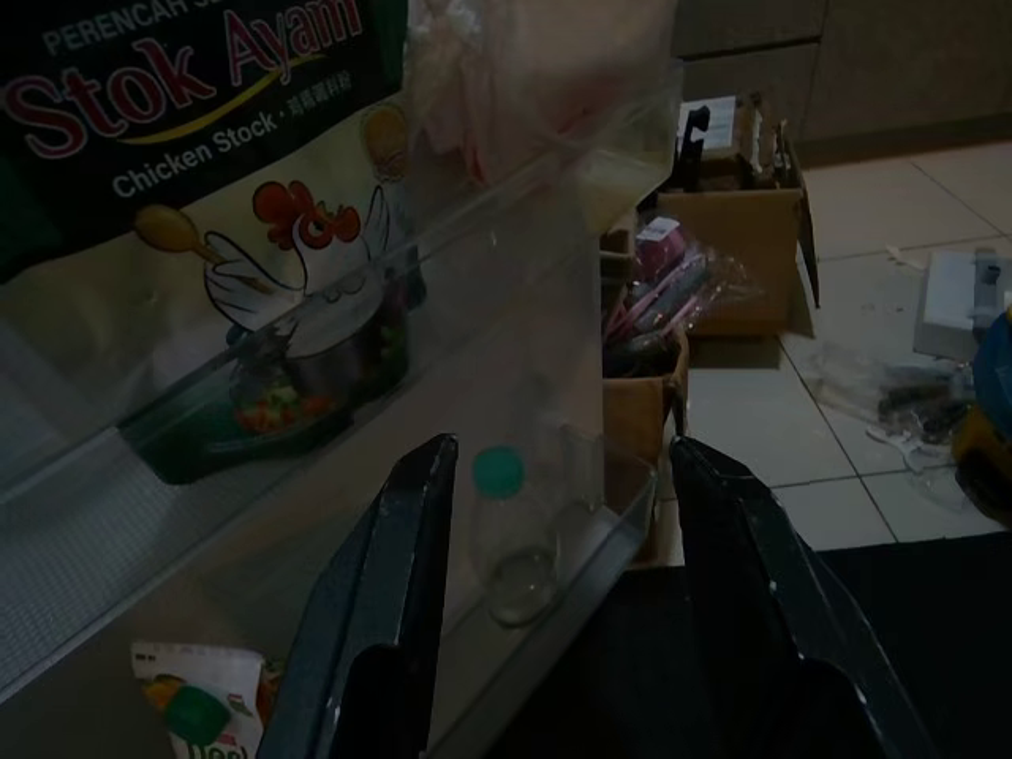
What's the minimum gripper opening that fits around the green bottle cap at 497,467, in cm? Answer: 3.1cm
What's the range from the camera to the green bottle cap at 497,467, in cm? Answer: 38.7cm
